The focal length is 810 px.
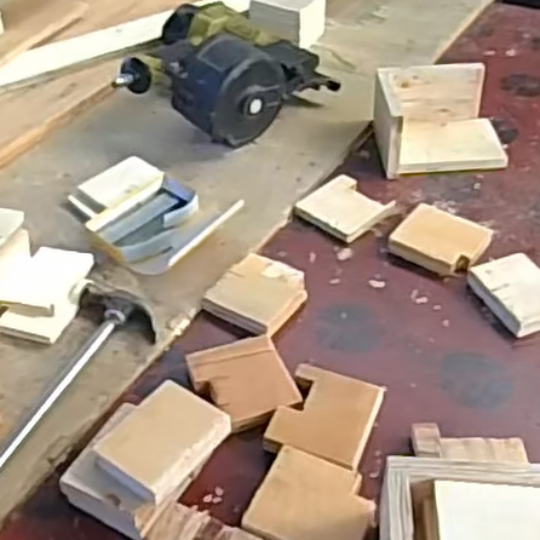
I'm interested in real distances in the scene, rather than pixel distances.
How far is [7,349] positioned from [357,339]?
1.141 ft

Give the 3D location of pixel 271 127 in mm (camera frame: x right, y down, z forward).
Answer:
(2, -190, 1068)

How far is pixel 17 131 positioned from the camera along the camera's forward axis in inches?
40.74

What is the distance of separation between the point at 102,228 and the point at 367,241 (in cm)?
29.6

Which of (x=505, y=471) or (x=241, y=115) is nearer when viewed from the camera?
(x=505, y=471)

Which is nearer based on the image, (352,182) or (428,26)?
(352,182)

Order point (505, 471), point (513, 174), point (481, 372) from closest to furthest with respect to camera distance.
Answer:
point (505, 471) → point (481, 372) → point (513, 174)

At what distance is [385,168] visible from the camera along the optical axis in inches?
39.30

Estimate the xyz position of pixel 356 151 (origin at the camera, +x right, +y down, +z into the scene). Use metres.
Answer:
(0.114, -0.156, 1.056)

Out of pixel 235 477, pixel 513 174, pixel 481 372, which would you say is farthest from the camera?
pixel 513 174

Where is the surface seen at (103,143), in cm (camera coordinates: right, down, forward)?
(-21.5, -16.4, 103.6)

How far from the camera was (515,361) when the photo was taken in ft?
2.587

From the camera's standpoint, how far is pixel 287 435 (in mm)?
698

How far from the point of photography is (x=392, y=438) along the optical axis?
2.399 ft

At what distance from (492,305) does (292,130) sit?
38.0cm

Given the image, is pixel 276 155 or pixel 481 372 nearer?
pixel 481 372

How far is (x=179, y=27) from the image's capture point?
112.1cm

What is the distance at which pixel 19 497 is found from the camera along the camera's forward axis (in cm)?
68.3

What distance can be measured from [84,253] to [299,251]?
23.6 cm

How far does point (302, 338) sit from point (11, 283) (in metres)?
0.303

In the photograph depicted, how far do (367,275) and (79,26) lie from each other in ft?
2.067

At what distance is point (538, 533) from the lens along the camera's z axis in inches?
22.93

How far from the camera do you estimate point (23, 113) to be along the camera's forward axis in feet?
3.466
